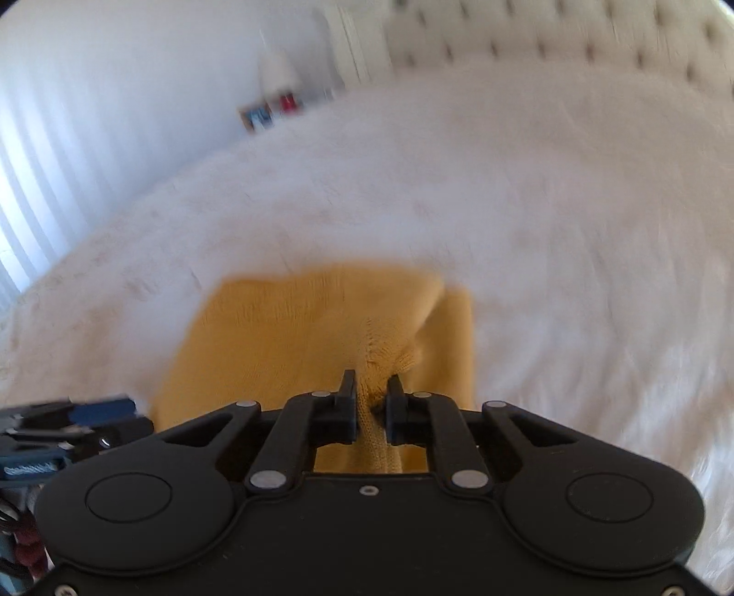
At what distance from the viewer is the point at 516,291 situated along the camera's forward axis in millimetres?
242

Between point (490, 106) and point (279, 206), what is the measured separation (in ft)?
1.55

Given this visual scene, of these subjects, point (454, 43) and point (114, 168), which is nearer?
point (454, 43)

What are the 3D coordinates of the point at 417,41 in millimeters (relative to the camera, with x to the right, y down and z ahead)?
(154, -872, 890)

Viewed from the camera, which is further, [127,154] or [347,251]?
[127,154]

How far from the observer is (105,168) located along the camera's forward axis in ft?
3.30

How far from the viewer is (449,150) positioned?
47.4cm

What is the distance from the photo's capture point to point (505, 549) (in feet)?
0.13

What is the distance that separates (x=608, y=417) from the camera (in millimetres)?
149

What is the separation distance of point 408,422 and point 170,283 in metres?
0.38

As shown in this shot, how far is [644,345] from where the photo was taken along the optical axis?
0.17 meters

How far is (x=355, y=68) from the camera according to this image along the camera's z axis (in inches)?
43.58

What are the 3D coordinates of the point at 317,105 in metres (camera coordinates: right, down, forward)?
(-0.175, -0.638, 0.967)

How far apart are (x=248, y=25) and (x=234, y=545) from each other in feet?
6.31

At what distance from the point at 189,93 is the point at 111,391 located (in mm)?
1485

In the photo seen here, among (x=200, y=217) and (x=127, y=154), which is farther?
(x=127, y=154)

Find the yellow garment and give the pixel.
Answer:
(298, 339)

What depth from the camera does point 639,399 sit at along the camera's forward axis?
0.482 feet
